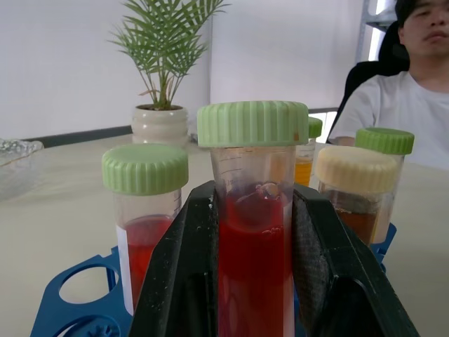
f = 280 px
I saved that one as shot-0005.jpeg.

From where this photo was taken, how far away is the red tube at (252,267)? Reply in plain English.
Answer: The red tube at (252,267) has a depth from the camera of 0.080m.
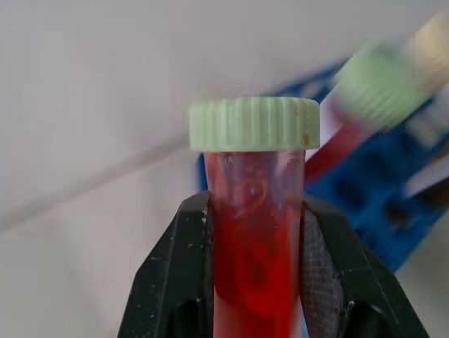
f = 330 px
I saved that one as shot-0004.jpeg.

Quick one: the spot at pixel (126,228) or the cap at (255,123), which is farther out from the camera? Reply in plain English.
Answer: Given the cap at (255,123) and the spot at pixel (126,228), the farther one from the lens is the spot at pixel (126,228).
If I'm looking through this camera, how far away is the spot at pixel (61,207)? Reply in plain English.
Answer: The camera depth at the spot at pixel (61,207) is 0.186m.
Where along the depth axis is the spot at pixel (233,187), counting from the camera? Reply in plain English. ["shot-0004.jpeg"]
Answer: The spot at pixel (233,187) has a depth from the camera of 0.082m.
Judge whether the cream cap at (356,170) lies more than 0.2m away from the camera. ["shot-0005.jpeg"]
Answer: No.
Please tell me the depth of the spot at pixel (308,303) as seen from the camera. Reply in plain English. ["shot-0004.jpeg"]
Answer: The camera is separated from the spot at pixel (308,303) by 0.082m.
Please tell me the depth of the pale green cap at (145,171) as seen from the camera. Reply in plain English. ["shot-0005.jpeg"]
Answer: The distance between the lens and the pale green cap at (145,171) is 0.104m.
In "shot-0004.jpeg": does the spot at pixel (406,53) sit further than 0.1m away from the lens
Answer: Yes.
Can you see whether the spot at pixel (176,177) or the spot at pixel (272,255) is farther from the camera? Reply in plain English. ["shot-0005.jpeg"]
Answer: Between the spot at pixel (176,177) and the spot at pixel (272,255), the one lying at greater depth is the spot at pixel (176,177).
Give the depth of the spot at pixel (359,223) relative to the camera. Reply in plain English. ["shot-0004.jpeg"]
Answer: From where the picture was taken, the spot at pixel (359,223) is about 0.194m away.
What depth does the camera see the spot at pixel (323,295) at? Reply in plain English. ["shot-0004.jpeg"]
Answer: The distance between the lens and the spot at pixel (323,295) is 0.070m.
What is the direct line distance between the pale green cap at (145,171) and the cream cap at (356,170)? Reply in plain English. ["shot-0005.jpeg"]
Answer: The vector from the pale green cap at (145,171) to the cream cap at (356,170) has a length of 0.091m.
